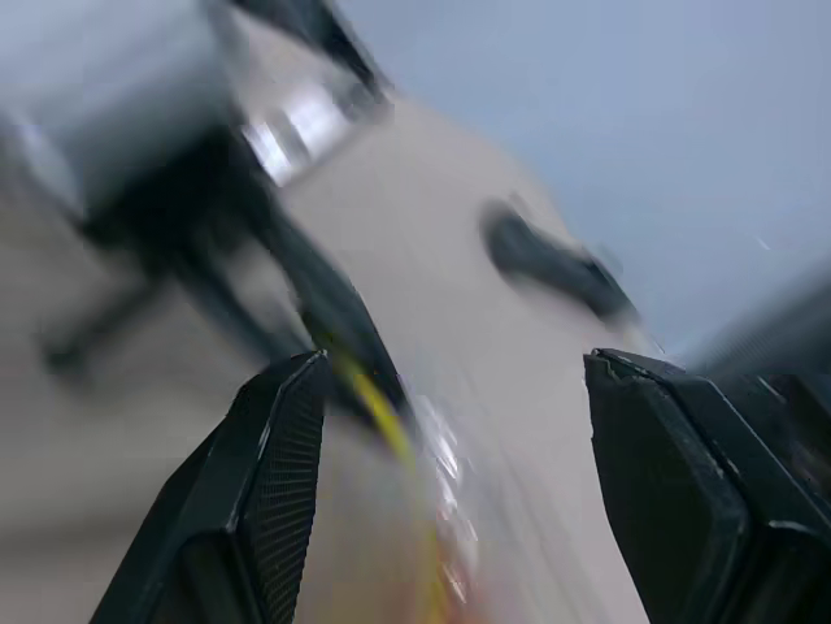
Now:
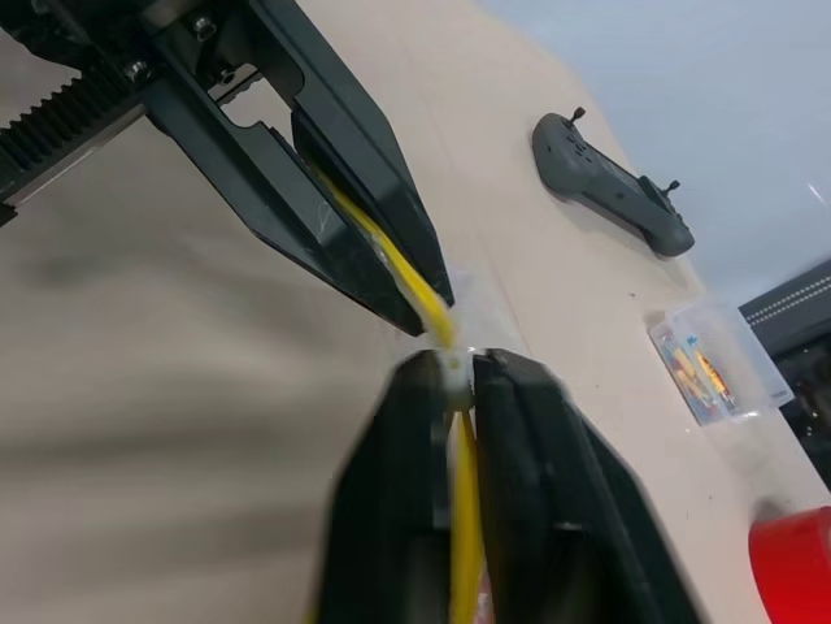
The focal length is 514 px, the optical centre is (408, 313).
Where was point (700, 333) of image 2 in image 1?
hidden
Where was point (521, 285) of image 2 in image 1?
[478, 362]
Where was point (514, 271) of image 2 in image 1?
[472, 350]
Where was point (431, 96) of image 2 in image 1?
[390, 198]
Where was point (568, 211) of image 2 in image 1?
[518, 289]
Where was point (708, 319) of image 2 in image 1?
hidden
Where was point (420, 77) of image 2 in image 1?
[379, 181]
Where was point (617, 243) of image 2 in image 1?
[564, 315]
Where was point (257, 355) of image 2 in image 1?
hidden
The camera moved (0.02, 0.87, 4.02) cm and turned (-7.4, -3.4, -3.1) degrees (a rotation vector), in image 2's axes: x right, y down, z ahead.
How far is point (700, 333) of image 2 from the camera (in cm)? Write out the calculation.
In image 1: hidden, so can't triangulate
Depth ~ 45.0 cm
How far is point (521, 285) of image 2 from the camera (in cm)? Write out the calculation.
In image 1: (478, 362)
Lens distortion: small
Without the rotation = (478, 362) rotated by (7.4, 3.4, 3.1) degrees = (508, 300)
Shift in y = 300 - 285 = 15 px
Pixels from centre = 300 - 313 = -13 px
Depth = (focal length * move down - pixels from centre * move ahead) / shift = (514 * 0.87 - (-13) * 4.02) / 15 = (447.18 - (-52.26)) / 15 = 499.44 / 15 = 33.3 cm
